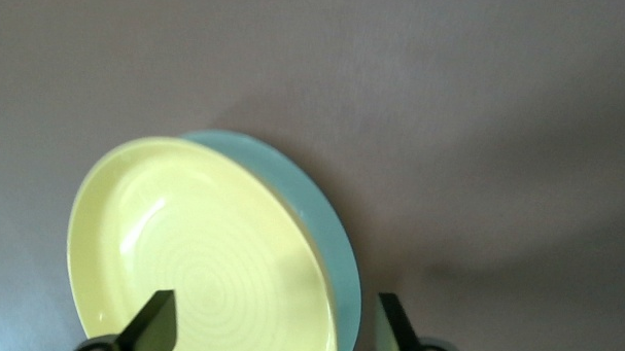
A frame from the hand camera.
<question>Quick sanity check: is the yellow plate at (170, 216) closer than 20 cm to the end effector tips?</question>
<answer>yes</answer>
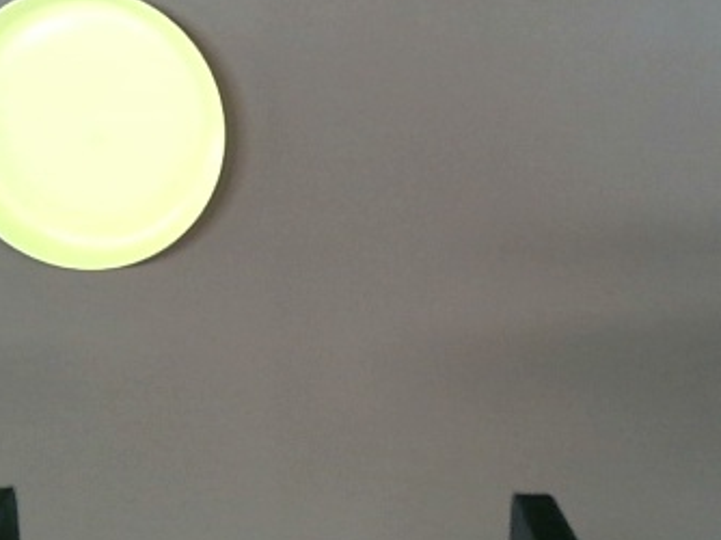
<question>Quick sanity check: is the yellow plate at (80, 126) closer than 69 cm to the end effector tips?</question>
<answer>yes</answer>
